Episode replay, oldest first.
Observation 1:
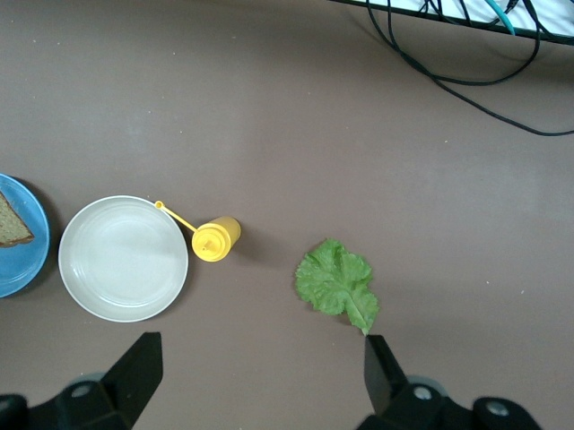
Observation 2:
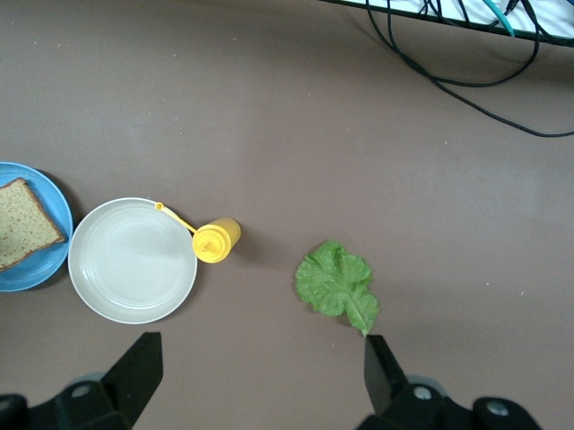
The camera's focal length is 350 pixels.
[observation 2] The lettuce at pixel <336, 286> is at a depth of 56.4 cm.
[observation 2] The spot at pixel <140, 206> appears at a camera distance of 54.3 cm.
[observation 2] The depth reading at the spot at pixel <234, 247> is 56.7 cm.
